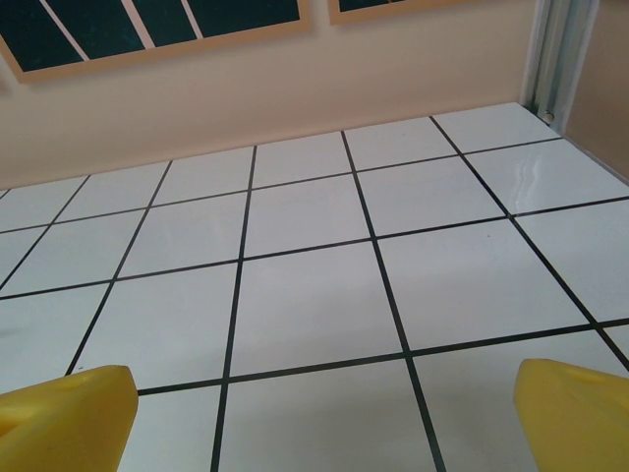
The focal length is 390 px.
**Compute the depth of point (239,187) in camera coordinates. (Unit: cm) A rough figure will do. Format: JSON**
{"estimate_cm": 38}

**closer to camera: point (480,30) or point (570,253)? Format: JSON**
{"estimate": "point (570,253)"}

**In this picture, how far from the camera is point (132,278), in cm? A rough figure will do. Format: JSON**
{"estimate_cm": 29}

**What's the camera depth reading for point (552,291), in cm? A rough figure will do. Format: JSON**
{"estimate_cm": 22}

**how about point (523,175), is it farther than 20 cm from the camera
Format: JSON**
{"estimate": true}

**What's the camera's distance to point (49,78), in cm? A rough figure will do. Format: JSON**
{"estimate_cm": 42}

**Calculate the distance from point (570,253) to point (49,78). (Unit: cm) A rough figure will do. Format: JSON**
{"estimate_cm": 52}

**What is the Euclidean distance between point (480,30) and point (239,187), in cm? A rough figure will do. Format: JSON**
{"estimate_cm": 32}

